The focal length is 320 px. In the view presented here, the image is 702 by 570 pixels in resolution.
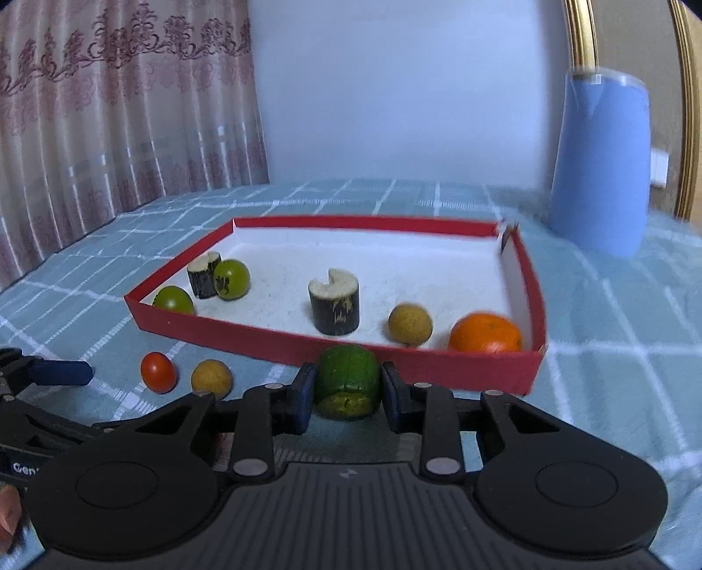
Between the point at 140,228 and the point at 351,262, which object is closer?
the point at 351,262

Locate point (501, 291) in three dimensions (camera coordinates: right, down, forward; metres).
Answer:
(0.131, 0.000, 0.257)

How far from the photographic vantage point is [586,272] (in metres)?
0.278

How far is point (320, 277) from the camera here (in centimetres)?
30.1

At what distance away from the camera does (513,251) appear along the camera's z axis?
0.891 feet

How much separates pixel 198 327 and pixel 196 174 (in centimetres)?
117.1

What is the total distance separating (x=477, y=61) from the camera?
76.3 centimetres

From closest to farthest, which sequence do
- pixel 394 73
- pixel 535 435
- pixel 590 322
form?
pixel 535 435, pixel 590 322, pixel 394 73

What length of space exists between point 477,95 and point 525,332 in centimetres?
93.3

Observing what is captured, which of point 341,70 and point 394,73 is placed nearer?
point 394,73

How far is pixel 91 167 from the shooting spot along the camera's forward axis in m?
0.785

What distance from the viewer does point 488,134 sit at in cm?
87.0

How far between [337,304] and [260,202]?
1.357 ft

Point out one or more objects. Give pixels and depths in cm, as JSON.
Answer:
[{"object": "red box", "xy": [280, 340], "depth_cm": 19.2}, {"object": "green fruit chunk", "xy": [347, 382], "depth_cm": 12.1}, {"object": "orange", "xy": [485, 333], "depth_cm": 17.2}]

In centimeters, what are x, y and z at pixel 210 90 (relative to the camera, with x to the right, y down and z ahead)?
(-55.3, -82.0, 107.3)

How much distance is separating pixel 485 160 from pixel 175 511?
43.09 inches

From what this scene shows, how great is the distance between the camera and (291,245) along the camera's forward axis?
370mm

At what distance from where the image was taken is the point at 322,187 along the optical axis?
61.9 cm
